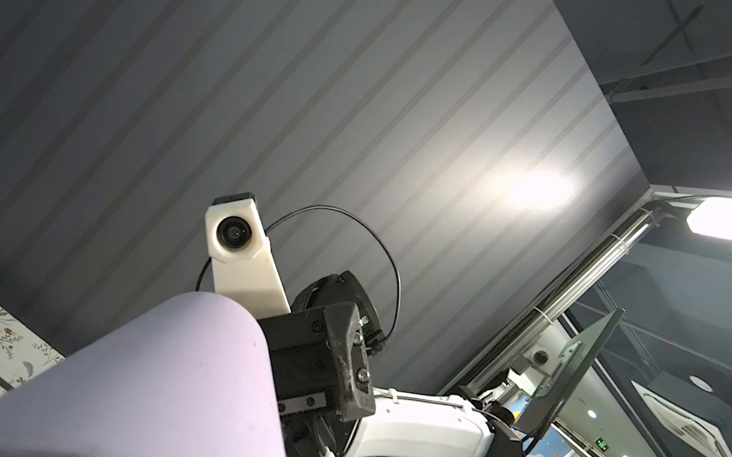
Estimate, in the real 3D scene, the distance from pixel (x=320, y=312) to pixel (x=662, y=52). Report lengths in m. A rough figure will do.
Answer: Somewhere around 3.32 meters.
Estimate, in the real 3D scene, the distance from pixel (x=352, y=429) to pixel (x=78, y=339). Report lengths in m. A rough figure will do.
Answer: Somewhere around 0.53 meters.
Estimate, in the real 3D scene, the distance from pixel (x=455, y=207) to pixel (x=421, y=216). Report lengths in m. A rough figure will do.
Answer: Somewhere around 0.06 meters.
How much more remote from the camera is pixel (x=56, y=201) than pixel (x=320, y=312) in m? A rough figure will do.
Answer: The gap is 0.31 meters.
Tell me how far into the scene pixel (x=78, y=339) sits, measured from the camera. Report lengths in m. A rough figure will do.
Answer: 0.60 meters or so.
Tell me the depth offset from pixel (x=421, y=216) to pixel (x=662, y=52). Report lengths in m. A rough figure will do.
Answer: Estimated 2.16 meters.
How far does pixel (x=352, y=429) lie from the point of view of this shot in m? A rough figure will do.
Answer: Roughly 0.36 meters from the viewpoint.
